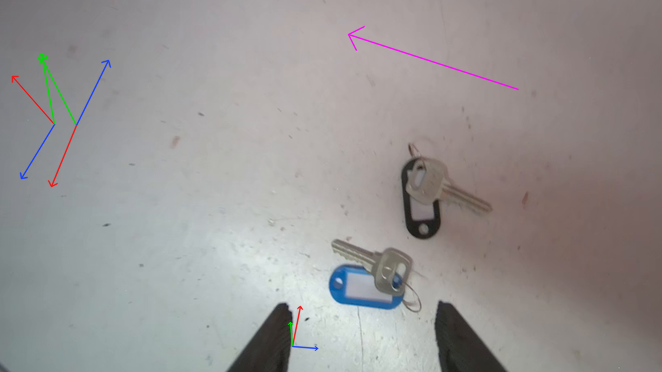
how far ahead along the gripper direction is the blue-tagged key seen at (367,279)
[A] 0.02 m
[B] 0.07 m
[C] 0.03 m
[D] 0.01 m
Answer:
[B] 0.07 m
